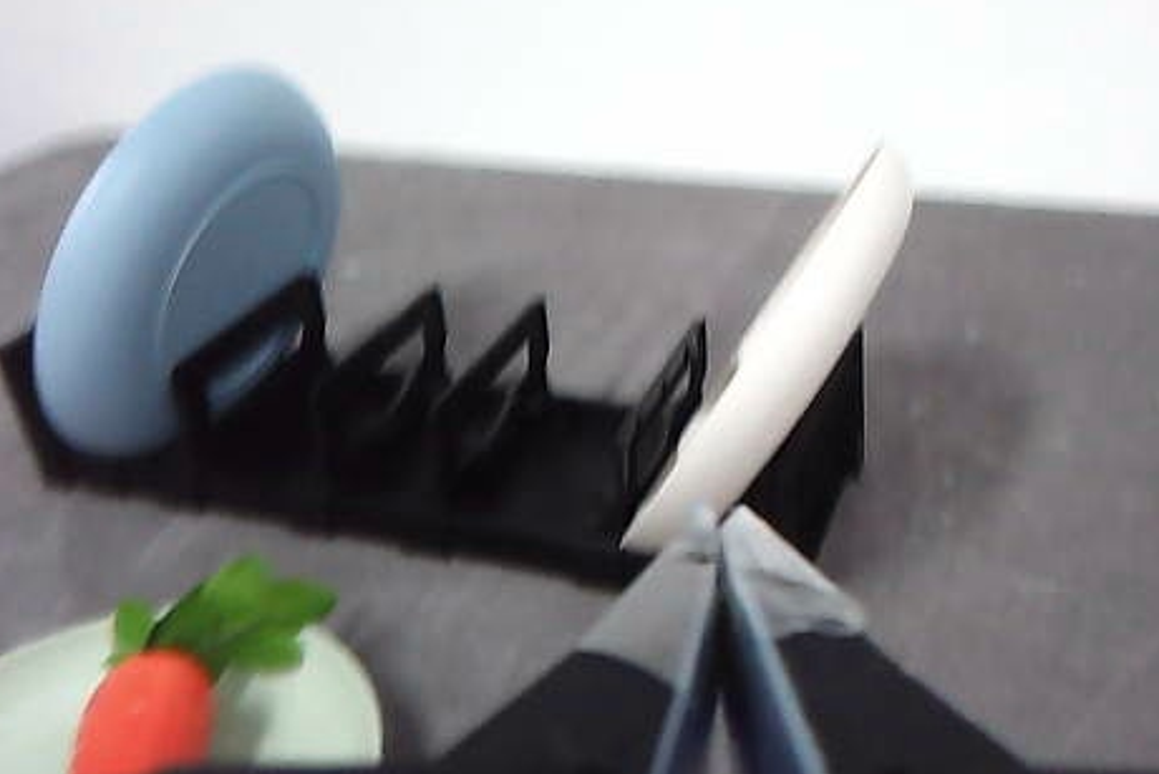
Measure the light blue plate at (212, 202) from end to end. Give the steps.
Actual size ≈ 17.5 cm
Endpoints: (41, 403), (310, 106)
Size in the image = √((310 - 41)² + (403 - 106)²) = 401 px
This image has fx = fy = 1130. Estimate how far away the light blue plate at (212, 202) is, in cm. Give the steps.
Distance = focal length × actual size / size in the image = 1130 × 17.5 / 401 = 49.3 cm
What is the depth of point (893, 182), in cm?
40.2
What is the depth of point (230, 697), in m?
0.44
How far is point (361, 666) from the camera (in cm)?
45.6
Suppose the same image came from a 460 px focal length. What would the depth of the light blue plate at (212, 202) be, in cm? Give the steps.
Distance = focal length × actual size / size in the image = 460 × 17.5 / 401 = 20.1 cm
